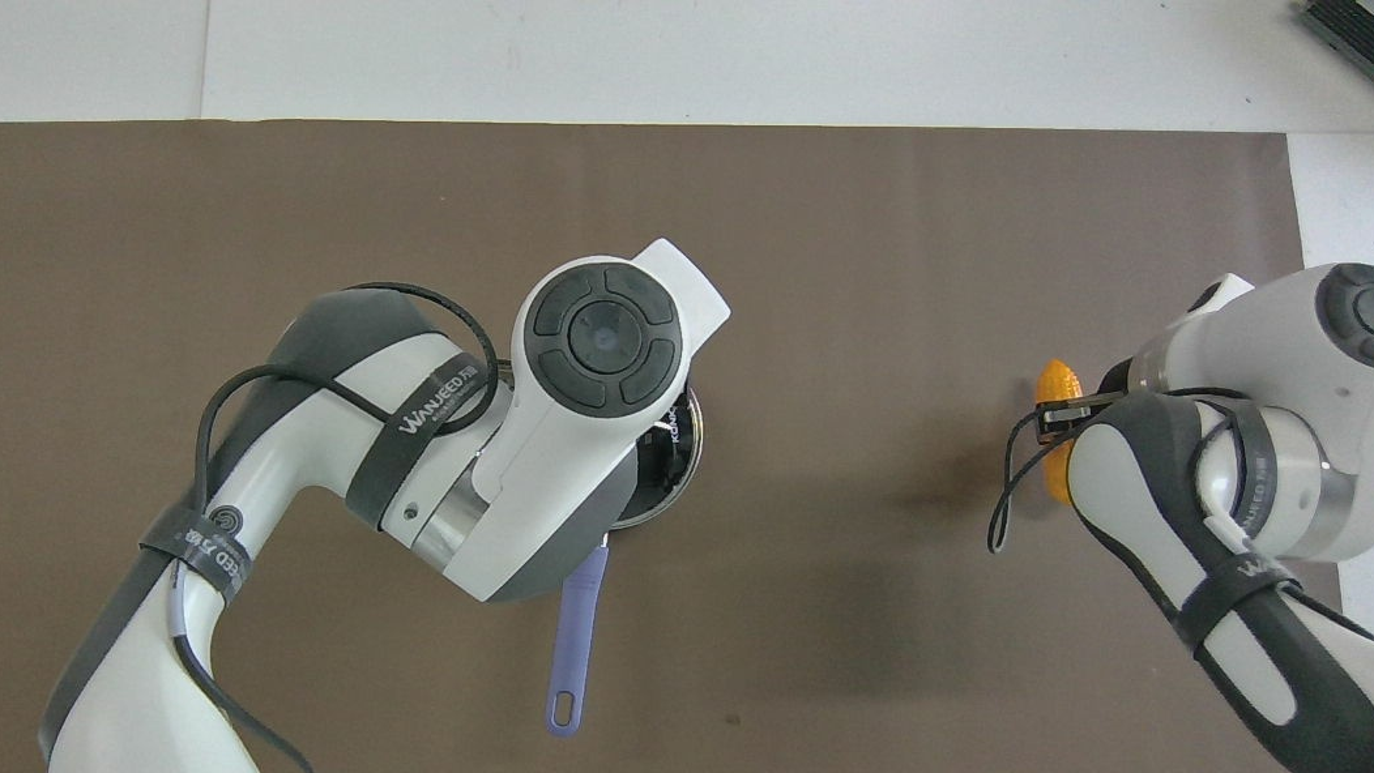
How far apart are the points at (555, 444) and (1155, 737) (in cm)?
77.0
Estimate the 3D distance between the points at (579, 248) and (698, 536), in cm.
31.7
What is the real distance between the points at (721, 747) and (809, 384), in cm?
36.4
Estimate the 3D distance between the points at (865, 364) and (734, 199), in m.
0.217
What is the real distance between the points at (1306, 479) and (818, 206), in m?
0.520
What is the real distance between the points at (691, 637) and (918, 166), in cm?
54.1
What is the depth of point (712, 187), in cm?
92.6
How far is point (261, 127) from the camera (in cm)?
92.5
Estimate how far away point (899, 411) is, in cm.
89.3
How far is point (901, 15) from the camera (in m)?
0.961
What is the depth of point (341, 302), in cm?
43.1
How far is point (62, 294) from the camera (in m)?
0.897
